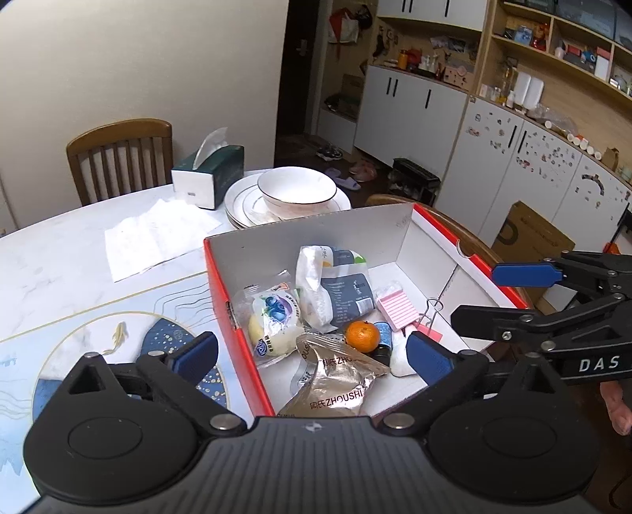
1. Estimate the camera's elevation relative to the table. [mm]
The lens's height over the table is 286 millimeters.
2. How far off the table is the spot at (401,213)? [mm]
The spot at (401,213) is 89 millimeters above the table.
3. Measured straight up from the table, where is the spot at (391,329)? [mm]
Measured up from the table, the spot at (391,329) is at 19 millimeters.
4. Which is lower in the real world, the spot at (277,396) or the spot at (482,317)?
The one that's lower is the spot at (277,396).
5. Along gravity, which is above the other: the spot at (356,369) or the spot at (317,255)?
The one that's higher is the spot at (317,255).
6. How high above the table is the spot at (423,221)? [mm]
Measured up from the table, the spot at (423,221) is at 91 millimeters.
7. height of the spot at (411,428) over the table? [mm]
Measured up from the table, the spot at (411,428) is at 221 millimeters.
